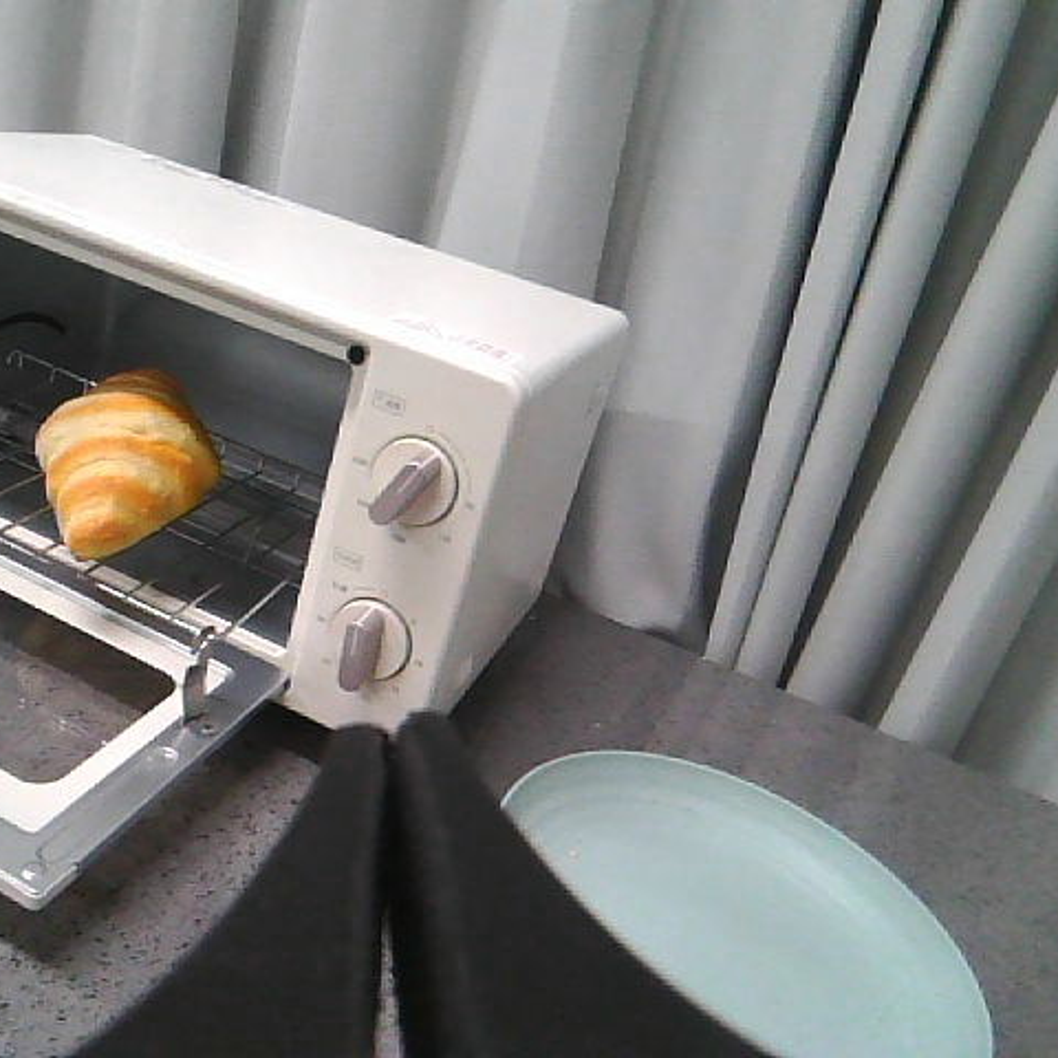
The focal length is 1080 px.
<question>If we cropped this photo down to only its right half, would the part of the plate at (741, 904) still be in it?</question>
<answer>yes</answer>
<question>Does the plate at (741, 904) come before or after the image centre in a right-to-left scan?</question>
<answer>before</answer>
